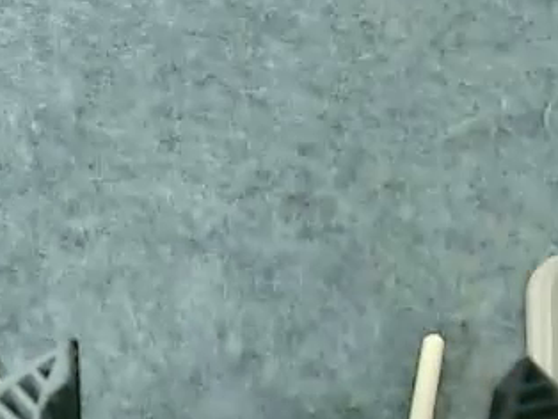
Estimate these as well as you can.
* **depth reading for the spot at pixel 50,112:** 233 millimetres
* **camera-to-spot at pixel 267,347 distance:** 215 millimetres
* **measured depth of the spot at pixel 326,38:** 274 millimetres
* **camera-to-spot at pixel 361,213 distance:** 244 millimetres
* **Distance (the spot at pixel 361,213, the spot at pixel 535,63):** 94 millimetres
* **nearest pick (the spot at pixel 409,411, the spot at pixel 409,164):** the spot at pixel 409,411
